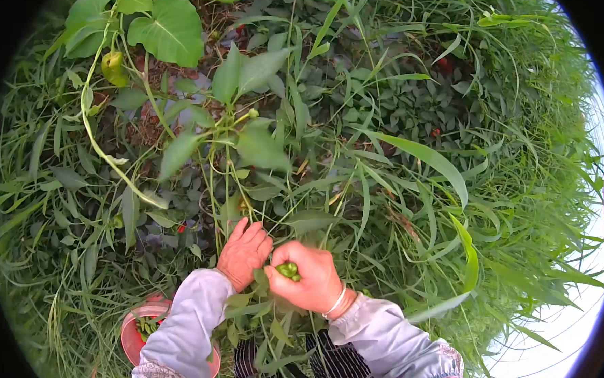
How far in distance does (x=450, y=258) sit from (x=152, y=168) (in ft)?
2.576

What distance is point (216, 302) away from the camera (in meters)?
0.285

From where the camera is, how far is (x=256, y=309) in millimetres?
298

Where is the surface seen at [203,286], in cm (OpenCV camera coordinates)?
(-16.4, 16.1, 29.4)

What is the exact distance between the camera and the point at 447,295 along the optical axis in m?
0.327

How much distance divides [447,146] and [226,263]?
0.578 metres

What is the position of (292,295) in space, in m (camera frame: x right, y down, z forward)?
(-0.011, 0.129, 0.230)

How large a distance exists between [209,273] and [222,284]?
0.028 metres

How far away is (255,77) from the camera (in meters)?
0.167

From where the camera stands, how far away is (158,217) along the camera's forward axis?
407 millimetres

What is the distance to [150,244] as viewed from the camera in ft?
1.774

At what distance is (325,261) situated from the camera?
23.9 centimetres

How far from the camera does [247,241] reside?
0.355 m

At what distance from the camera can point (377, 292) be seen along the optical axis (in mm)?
510

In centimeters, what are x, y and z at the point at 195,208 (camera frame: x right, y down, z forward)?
(-24.3, 4.3, 43.1)
